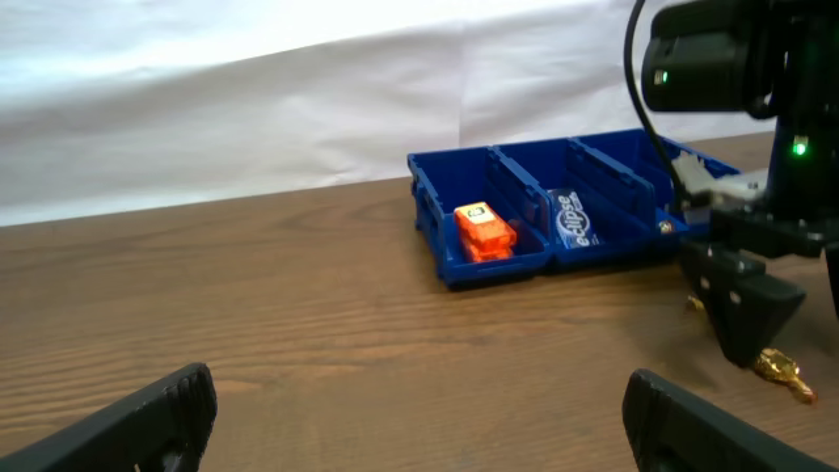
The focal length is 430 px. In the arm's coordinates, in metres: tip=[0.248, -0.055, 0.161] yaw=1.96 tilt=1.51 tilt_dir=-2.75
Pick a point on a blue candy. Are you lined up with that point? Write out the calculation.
Blue candy: pixel (574, 218)
Spot straight below the gripper: below the image
Offset right in the image: about 0.138 m
Offset up in the image: about 0.317 m
Image right, in the arm's axes = (cos(yaw), sin(yaw)) = (cos(1.96), sin(1.96)) = (-0.379, 0.925)
Image up, in the arm's axes = (-sin(yaw), cos(yaw)) = (-0.925, -0.379)
Move = offset right * image right + offset up * image up = 0.138 * (-0.379, 0.925) + 0.317 * (-0.925, -0.379) = (-0.346, 0.008) m
Goal = tip + move = (0.248, -0.055) + (-0.346, 0.008) = (-0.098, -0.047) m
Length of the move = sqrt((-0.346)^2 + 0.008^2) = 0.346 m
Lined up (within 0.02 m)? 0.346 >= 0.02, so no
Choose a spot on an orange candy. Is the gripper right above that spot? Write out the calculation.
Orange candy: pixel (484, 230)
Spot straight below the gripper: below the image
Offset right in the image: about 0.047 m
Offset up in the image: about 0.288 m
Image right, in the arm's axes = (cos(yaw), sin(yaw)) = (cos(1.96), sin(1.96)) = (-0.379, 0.925)
Image up, in the arm's axes = (-sin(yaw), cos(yaw)) = (-0.925, -0.379)
Move = offset right * image right + offset up * image up = 0.047 * (-0.379, 0.925) + 0.288 * (-0.925, -0.379) = (-0.284, -0.066) m
Goal = tip + move = (0.248, -0.055) + (-0.284, -0.066) = (-0.036, -0.121) m
Length of the move = sqrt((-0.284)^2 + (-0.066)^2) = 0.292 m
Lined up (within 0.02 m)? 0.292 >= 0.02, so no
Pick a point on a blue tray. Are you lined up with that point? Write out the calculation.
Blue tray: pixel (498, 268)
Spot straight below the gripper: below the image
Offset right in the image: about 0.058 m
Offset up in the image: about 0.254 m
Image right, in the arm's axes = (cos(yaw), sin(yaw)) = (cos(1.96), sin(1.96)) = (-0.379, 0.925)
Image up, in the arm's axes = (-sin(yaw), cos(yaw)) = (-0.925, -0.379)
Move = offset right * image right + offset up * image up = 0.058 * (-0.379, 0.925) + 0.254 * (-0.925, -0.379) = (-0.257, -0.043) m
Goal = tip + move = (0.248, -0.055) + (-0.257, -0.043) = (-0.009, -0.098) m
Length of the move = sqrt((-0.257)^2 + (-0.043)^2) = 0.261 m
Lined up (within 0.02 m)? 0.261 >= 0.02, so no
